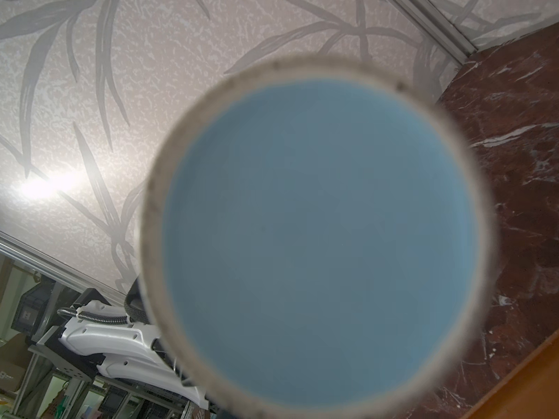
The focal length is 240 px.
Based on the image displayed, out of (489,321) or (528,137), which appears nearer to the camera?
(489,321)

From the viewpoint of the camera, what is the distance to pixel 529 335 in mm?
214

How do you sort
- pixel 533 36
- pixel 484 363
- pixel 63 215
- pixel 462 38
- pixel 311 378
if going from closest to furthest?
pixel 311 378 → pixel 484 363 → pixel 533 36 → pixel 462 38 → pixel 63 215

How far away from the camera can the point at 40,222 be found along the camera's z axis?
2.131ft

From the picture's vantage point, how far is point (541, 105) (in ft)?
1.05

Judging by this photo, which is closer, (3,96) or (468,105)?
(468,105)

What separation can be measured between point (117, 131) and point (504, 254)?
77.3 cm

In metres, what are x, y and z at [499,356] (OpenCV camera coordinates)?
(0.206, 0.129, 0.224)

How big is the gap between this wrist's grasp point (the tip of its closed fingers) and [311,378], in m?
0.03

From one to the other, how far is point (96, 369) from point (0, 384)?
3.35 m

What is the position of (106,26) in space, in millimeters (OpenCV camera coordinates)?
(-394, -390, 530)

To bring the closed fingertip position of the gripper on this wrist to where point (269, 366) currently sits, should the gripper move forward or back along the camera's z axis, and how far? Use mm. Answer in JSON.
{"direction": "back", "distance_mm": 20}

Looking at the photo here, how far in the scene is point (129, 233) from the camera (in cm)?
67.1

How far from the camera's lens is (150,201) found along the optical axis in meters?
0.07

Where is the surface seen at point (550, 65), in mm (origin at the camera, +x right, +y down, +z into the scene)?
(377, -188, 338)

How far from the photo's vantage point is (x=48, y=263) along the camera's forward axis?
2.187 ft

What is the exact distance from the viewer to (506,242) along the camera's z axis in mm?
270

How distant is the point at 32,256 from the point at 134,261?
27.3 centimetres

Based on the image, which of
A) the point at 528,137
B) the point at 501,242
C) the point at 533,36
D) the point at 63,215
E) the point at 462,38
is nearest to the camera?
the point at 501,242

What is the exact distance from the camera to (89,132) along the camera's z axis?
0.59m

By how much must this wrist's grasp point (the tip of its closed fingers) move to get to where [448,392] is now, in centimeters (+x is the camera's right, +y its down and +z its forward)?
(17.5, 12.4, 14.9)

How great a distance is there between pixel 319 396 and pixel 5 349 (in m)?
3.63

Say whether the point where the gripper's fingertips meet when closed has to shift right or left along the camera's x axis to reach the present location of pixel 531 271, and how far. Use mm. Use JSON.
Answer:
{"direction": "right", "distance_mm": 252}

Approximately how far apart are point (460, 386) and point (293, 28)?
2.155 feet

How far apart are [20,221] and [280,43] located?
832 mm

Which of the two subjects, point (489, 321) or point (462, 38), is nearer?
point (489, 321)

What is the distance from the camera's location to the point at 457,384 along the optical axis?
0.24 meters
